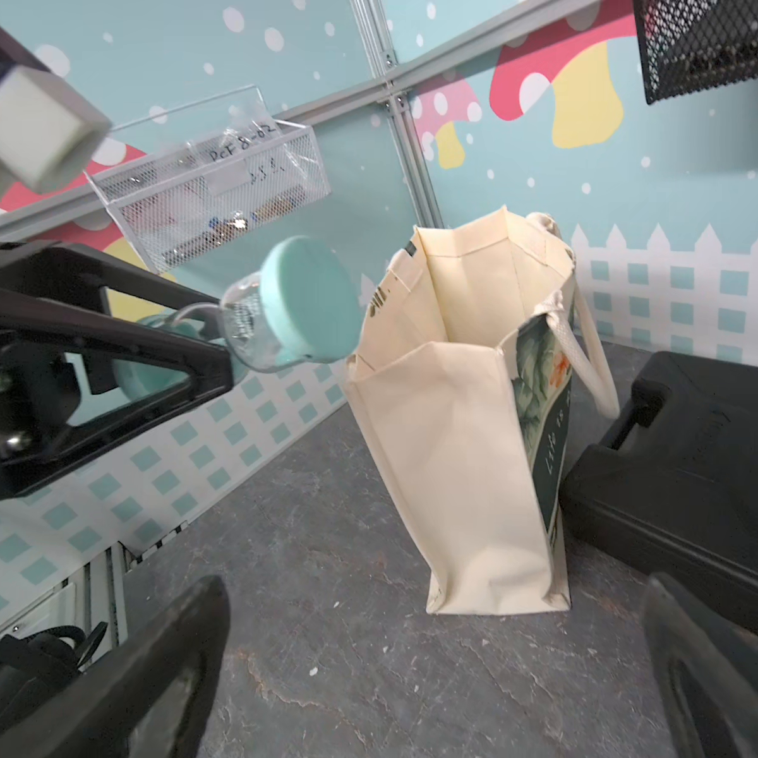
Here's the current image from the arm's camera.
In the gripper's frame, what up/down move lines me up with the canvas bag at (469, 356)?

Move 2.8 centimetres down.

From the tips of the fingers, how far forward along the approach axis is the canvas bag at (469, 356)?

That'd be 18.4 centimetres.

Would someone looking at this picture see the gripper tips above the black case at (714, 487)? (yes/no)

No.

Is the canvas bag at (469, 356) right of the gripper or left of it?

From what I can see, right.

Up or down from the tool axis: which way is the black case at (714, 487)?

You'd move down.

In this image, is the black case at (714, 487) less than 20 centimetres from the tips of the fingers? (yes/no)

no

